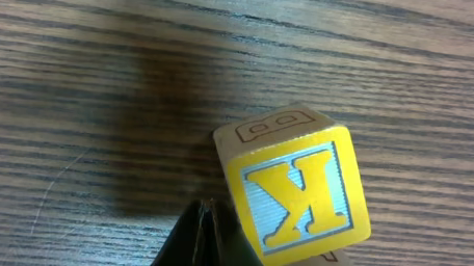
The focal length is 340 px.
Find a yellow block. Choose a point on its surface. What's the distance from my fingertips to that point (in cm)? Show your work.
Where the fingertips would meet: at (205, 218), depth ≈ 9.5 cm
Yellow block: at (286, 152), depth ≈ 7.8 cm
Ahead = object depth − fingertip depth = 7.8 − 9.5 = -1.7 cm
Right of the fingertips ≈ 1.9 cm
Down from the fingertips ≈ -2.1 cm
Total distance = √(ahead² + right² + down²) = √((-1.7)² + 1.9² + (-2.1)²) = 3.3 cm
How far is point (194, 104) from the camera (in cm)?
10.4
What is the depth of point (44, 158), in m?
0.103
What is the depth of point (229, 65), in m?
0.103
